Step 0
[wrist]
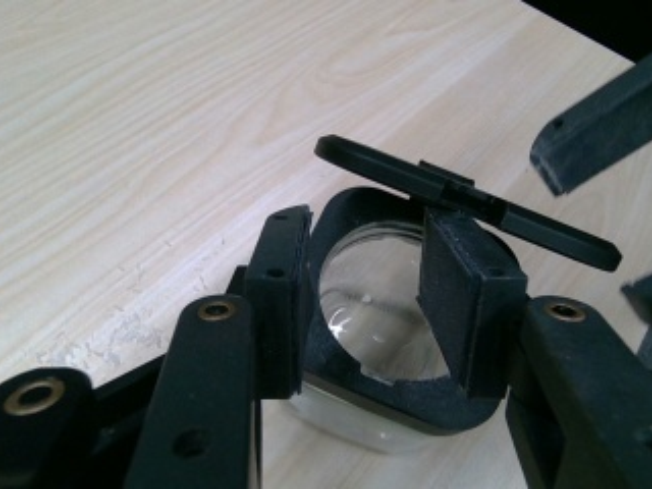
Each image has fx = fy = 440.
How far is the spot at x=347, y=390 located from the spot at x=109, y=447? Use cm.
Approx. 7.6 centimetres
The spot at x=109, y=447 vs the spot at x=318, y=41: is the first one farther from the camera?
No
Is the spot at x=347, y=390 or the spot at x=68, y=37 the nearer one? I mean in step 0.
The spot at x=347, y=390
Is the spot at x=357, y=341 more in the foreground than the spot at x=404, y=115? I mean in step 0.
Yes
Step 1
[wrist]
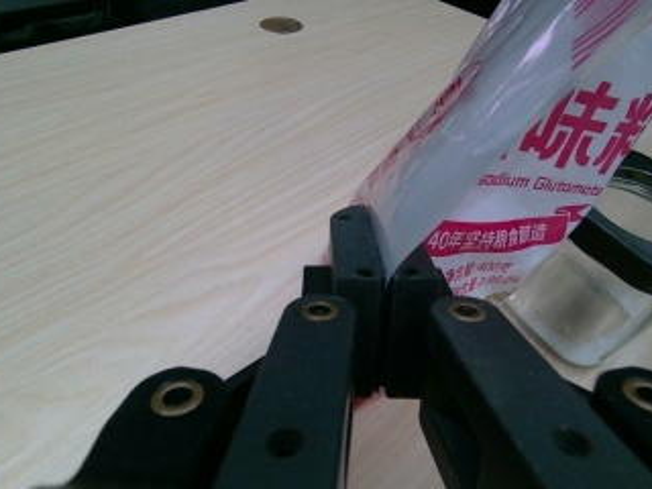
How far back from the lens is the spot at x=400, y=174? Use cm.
Approx. 9.5 centimetres
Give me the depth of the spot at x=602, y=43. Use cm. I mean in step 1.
Approx. 8.1 centimetres
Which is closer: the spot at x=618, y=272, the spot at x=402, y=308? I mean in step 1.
The spot at x=402, y=308
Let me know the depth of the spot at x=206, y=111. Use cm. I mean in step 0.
Approx. 28.9 centimetres
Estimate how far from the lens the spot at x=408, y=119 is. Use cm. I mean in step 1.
Approx. 38.8 centimetres
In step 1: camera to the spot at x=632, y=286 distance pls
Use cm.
Approx. 18.0 centimetres
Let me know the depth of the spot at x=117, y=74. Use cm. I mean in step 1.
Approx. 40.0 centimetres
